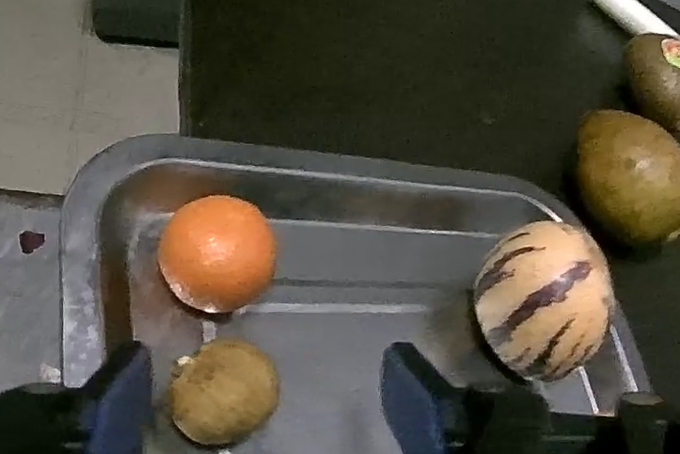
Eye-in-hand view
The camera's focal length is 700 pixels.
The breadth of the small brown fruit is about 31 mm.
distance from the small brown fruit at [226, 390] to the striped melon at [541, 300] is roughly 106 mm
Along the camera's viewing axis, the small brown fruit is 171 mm out.
Comparing how far the striped melon and the steel tray are from the camera, the farther is the steel tray.
